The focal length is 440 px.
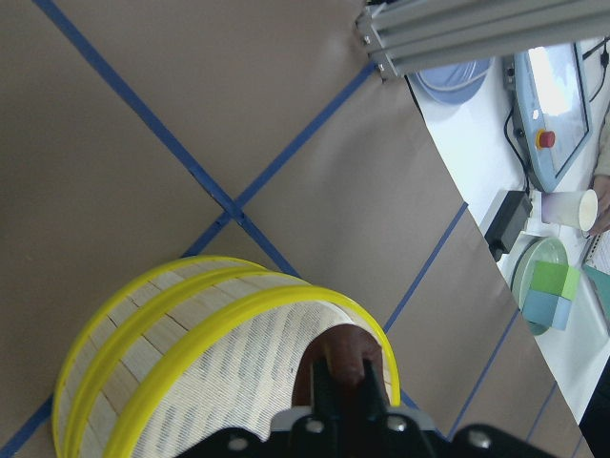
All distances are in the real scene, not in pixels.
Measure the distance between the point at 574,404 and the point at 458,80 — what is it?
2.799ft

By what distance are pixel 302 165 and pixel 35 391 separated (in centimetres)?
27.2

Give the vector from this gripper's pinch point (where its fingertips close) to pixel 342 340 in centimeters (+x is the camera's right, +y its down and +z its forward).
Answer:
(0.0, -1.9, -0.6)

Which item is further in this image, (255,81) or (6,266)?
(255,81)

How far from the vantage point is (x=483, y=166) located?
70.1 cm

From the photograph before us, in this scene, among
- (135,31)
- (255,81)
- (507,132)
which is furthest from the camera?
(507,132)

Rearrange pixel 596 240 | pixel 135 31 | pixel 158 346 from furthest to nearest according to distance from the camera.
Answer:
pixel 596 240
pixel 135 31
pixel 158 346

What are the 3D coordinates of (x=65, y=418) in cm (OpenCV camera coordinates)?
(-15.3, 11.9, 27.5)

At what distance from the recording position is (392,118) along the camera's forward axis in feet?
1.544

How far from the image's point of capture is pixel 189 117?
34.2cm

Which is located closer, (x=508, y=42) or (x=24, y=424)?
(x=24, y=424)

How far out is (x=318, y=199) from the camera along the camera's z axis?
1.399ft

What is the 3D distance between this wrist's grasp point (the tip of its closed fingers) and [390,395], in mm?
181

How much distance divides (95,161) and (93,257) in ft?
0.221

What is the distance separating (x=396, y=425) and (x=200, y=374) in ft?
0.622

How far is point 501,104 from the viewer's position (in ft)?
2.331

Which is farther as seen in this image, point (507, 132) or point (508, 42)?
point (507, 132)

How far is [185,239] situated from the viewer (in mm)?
352

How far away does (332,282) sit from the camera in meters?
0.451

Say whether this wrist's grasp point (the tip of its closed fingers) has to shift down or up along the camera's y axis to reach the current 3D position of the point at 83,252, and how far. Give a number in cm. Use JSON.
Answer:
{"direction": "up", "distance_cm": 4.2}

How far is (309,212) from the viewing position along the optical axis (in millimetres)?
422

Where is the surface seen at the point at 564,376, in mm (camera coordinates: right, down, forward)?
(569, 330, 978)

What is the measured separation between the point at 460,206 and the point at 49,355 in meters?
0.469

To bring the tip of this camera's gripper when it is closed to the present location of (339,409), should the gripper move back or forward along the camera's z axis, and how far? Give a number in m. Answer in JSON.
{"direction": "back", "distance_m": 0.033}

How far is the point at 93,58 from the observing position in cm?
29.8

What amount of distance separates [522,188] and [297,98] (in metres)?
0.550

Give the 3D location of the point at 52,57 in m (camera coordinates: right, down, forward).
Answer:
(-0.166, -0.110, 0.284)
